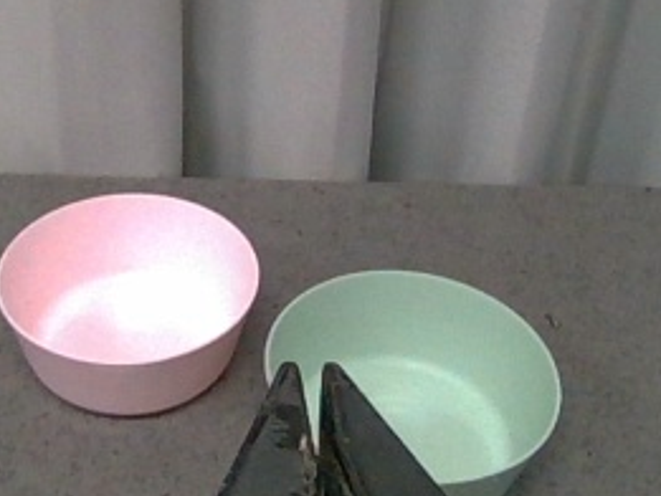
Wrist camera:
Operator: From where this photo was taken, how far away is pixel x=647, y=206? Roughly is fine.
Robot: 25 in
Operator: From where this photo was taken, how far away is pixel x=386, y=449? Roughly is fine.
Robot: 3 in
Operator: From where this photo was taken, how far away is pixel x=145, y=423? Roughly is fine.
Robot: 18 in
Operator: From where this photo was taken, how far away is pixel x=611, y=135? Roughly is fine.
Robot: 26 in
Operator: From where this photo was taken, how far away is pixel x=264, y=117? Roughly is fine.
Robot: 24 in
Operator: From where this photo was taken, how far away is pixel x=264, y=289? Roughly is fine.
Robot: 21 in
